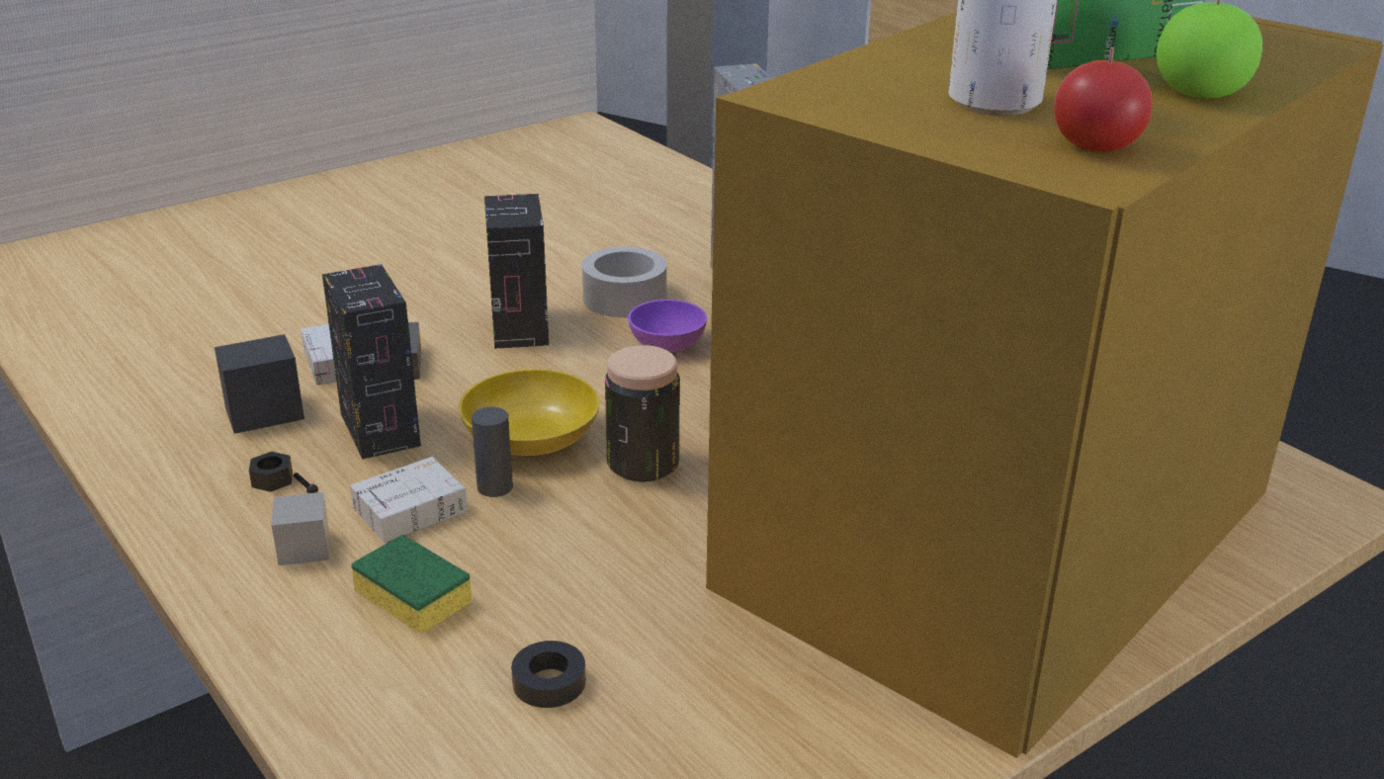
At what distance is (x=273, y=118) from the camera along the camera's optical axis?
203.7 centimetres

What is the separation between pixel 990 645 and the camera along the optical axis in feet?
3.420

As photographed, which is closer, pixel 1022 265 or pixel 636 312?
pixel 1022 265

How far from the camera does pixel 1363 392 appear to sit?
10.937ft

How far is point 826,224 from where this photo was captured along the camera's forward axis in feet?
3.262

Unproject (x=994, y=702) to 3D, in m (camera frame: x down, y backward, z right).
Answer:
(0.240, -1.061, 0.232)

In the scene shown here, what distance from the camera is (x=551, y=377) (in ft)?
4.943

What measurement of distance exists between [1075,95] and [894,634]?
17.59 inches

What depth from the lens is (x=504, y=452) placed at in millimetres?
1348

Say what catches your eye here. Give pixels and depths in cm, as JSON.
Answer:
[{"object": "bowl", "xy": [536, 407], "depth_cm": 150.2}, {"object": "sponge", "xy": [411, 583], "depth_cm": 119.7}]

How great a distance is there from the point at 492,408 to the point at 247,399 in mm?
290

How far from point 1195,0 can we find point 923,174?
0.356 m

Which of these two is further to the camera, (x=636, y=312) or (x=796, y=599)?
(x=636, y=312)

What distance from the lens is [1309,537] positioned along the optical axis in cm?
132.4

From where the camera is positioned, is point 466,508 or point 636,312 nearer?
point 466,508

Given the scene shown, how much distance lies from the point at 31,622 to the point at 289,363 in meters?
0.980

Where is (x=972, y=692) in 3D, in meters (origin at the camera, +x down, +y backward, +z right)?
(0.235, -1.073, 0.217)

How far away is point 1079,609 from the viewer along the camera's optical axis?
1.049 m
